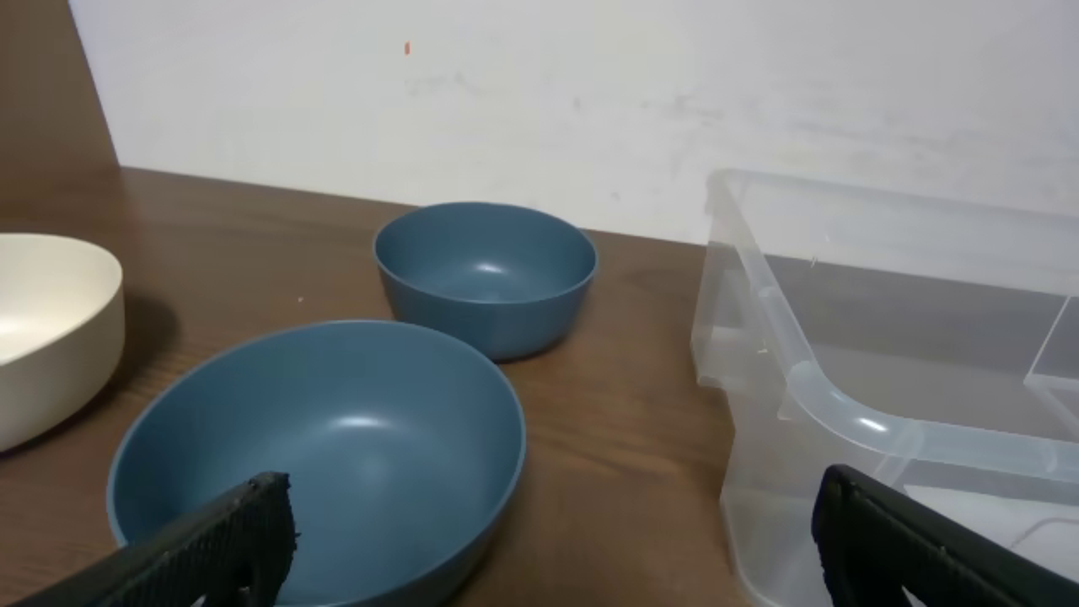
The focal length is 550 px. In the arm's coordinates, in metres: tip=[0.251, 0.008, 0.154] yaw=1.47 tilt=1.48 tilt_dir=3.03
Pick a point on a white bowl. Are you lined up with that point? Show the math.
White bowl: at (61, 275)
Where the gripper would land if it went straight down: below the picture
Gap right in the picture ≈ -0.298 m
Gap up in the picture ≈ 0.243 m
Picture right, in the arm's axes = (cos(yaw), sin(yaw)) = (cos(1.47), sin(1.47)) = (0.101, 0.995)
Picture up, in the arm's axes = (-sin(yaw), cos(yaw)) = (-0.995, 0.101)
Move = gap right × picture right + gap up × picture up = -0.298 × (0.101, 0.995) + 0.243 × (-0.995, 0.101) = (-0.272, -0.272) m
Goal = tip + move = (0.251, 0.008) + (-0.272, -0.272) = (-0.021, -0.264) m
Length of the move = √((-0.272)² + (-0.272)²) = 0.385 m
Lined up (within 0.02 m)? 0.385 ≥ 0.02, so no
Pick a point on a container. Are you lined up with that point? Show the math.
Container: at (885, 326)
Where the gripper would land if it went straight down: below the picture
Gap right in the picture ≈ 0.293 m
Gap up in the picture ≈ 0.303 m
Picture right, in the arm's axes = (cos(yaw), sin(yaw)) = (cos(1.47), sin(1.47)) = (0.101, 0.995)
Picture up, in the arm's axes = (-sin(yaw), cos(yaw)) = (-0.995, 0.101)
Move = gap right × picture right + gap up × picture up = 0.293 × (0.101, 0.995) + 0.303 × (-0.995, 0.101) = (-0.272, 0.322) m
Goal = tip + move = (0.251, 0.008) + (-0.272, 0.322) = (-0.021, 0.330) m
Length of the move = √((-0.272)² + 0.322²) = 0.422 m
Lined up (within 0.02 m)? 0.422 ≥ 0.02, so no
